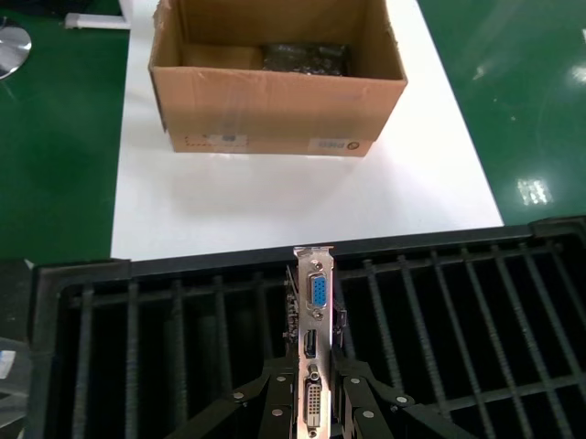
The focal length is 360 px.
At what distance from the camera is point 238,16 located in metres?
0.604

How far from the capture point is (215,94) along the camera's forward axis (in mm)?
432

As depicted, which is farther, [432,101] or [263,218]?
[432,101]

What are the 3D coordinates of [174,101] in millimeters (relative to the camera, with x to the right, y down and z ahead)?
(-147, -148, 436)

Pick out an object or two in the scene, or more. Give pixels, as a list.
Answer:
- blue port [319,290]

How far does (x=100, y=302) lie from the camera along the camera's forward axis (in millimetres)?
321

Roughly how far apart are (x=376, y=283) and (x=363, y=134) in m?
0.243

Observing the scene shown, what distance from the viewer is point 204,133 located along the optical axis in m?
0.494

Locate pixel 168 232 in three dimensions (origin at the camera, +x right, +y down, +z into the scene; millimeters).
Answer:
(-168, 14, 475)

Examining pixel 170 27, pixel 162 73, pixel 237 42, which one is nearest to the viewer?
pixel 162 73

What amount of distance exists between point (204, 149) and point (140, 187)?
0.105 meters

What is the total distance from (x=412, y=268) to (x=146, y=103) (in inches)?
18.08

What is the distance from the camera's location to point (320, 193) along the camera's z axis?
0.534 m

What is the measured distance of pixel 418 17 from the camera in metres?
0.757

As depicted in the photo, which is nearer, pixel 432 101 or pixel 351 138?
pixel 351 138

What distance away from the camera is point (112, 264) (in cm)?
32.0

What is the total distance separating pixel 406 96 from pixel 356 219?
0.277 meters

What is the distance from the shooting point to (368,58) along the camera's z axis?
55.5 cm
